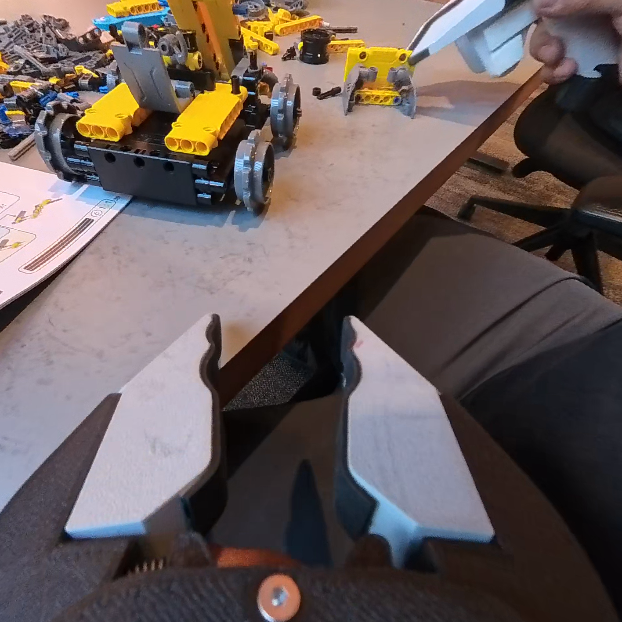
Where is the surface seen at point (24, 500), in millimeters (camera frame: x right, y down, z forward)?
(-54, 36, 58)

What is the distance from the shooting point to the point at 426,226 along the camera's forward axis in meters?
0.358

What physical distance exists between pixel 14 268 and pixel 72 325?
47 millimetres

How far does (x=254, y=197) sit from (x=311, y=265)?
0.163 ft

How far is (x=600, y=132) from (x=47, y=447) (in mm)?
1125

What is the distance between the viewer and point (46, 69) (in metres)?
0.297

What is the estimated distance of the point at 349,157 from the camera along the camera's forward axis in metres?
0.266

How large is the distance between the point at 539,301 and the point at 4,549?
1.083 ft

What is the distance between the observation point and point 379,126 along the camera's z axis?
0.991ft

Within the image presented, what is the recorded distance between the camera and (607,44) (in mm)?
310

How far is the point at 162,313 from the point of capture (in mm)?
158

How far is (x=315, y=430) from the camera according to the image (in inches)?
7.44

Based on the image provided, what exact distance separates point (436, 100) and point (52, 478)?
1.269ft

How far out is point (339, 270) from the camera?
8.01 inches

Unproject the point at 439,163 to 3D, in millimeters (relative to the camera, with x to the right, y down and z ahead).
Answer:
(89, -101, 273)

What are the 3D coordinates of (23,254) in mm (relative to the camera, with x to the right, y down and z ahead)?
(-144, -27, 169)

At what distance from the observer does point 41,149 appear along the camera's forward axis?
0.191m
